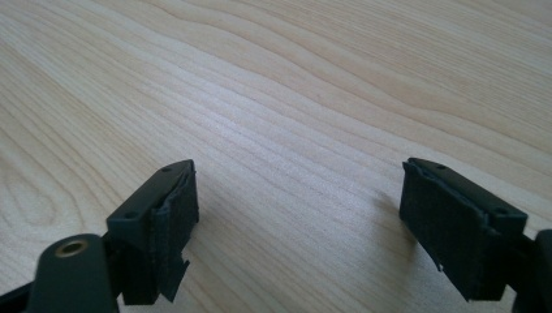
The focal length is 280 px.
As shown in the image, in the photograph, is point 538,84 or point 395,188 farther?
point 538,84

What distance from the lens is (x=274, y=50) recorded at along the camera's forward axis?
0.489 feet

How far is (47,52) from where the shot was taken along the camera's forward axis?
147mm

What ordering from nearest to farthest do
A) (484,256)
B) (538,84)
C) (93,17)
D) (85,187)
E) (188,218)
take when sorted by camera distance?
(484,256)
(188,218)
(85,187)
(538,84)
(93,17)

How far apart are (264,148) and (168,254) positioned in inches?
2.53

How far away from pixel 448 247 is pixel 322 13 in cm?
14.1

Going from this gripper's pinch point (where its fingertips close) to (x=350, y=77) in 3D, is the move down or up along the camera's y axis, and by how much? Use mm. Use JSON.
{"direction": "up", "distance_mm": 45}

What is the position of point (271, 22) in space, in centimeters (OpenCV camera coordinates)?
(-0.2, -7.5, 15.9)

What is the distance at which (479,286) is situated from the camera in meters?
0.063

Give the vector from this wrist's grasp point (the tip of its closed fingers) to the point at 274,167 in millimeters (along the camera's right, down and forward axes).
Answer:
(-9, -2, 4)

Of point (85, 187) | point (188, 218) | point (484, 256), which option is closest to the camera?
point (484, 256)

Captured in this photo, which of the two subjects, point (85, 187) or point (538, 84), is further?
point (538, 84)

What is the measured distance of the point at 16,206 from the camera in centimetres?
10.7

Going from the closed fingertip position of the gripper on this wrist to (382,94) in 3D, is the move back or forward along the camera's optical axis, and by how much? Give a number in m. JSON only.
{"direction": "forward", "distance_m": 0.023}

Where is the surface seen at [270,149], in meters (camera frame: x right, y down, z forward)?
(-0.002, -0.003, 0.121)

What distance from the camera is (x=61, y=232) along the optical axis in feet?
0.336

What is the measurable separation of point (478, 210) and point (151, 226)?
7.3 centimetres

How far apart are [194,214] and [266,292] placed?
3.6 cm

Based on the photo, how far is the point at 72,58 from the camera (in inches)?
5.71

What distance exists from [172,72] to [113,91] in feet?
0.095

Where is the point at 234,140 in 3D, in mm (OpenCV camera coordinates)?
(-18, -7, 123)

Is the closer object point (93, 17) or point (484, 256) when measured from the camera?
point (484, 256)

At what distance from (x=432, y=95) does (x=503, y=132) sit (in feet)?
0.110

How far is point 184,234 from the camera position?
0.078 metres

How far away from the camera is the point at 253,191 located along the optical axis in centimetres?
11.2

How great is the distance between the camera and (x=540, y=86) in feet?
0.450

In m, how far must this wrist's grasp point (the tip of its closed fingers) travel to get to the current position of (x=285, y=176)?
0.006
